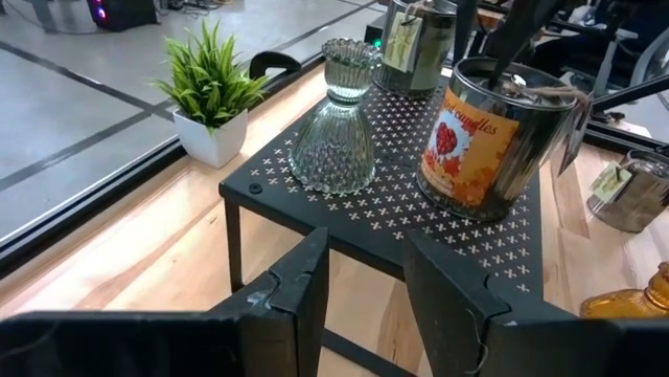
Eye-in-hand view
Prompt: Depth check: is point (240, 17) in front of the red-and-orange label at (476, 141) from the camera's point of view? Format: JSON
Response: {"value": false}

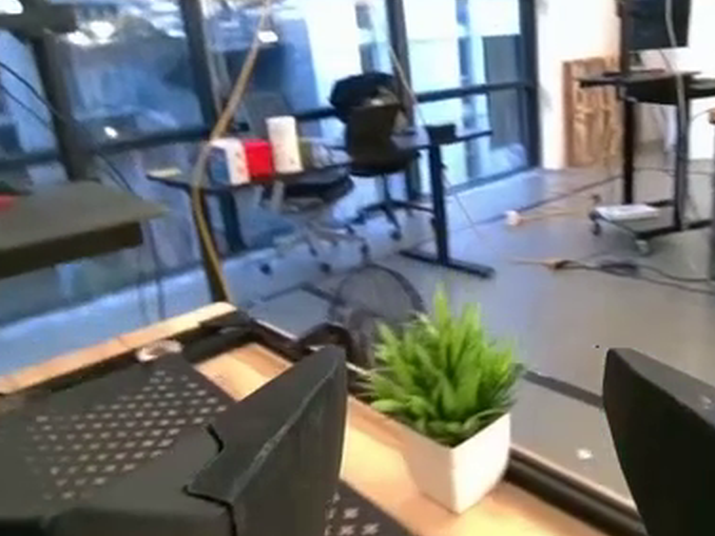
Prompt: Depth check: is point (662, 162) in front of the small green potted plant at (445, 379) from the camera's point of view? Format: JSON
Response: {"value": false}

